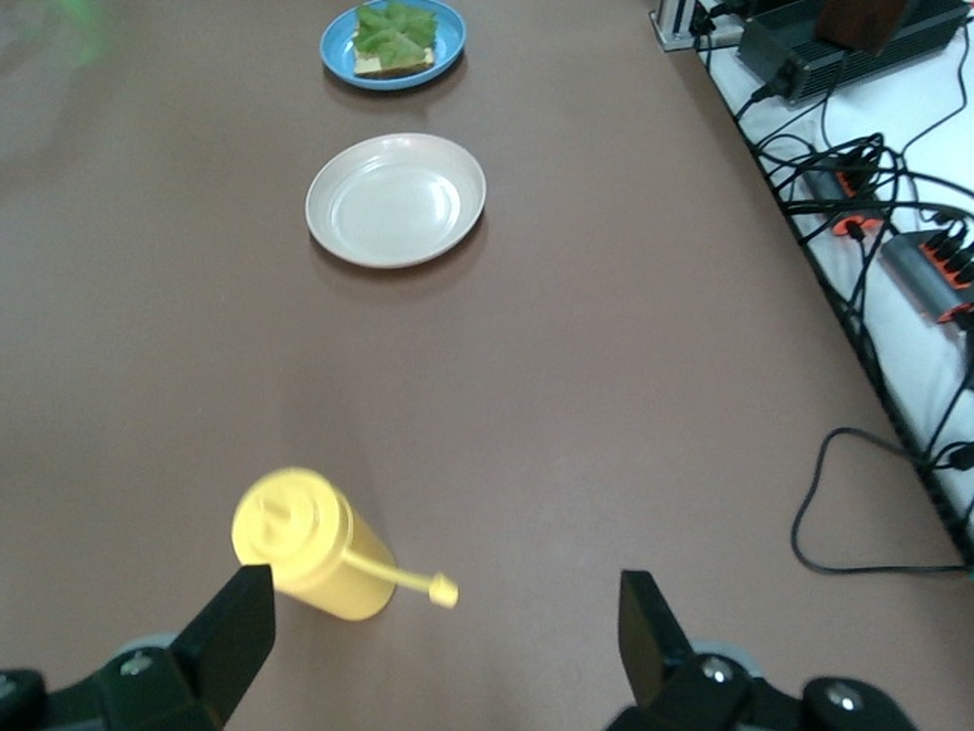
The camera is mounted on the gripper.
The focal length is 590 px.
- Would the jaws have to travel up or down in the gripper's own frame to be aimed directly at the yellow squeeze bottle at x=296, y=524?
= down
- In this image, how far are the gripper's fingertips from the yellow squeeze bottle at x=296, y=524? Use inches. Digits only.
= 7.4
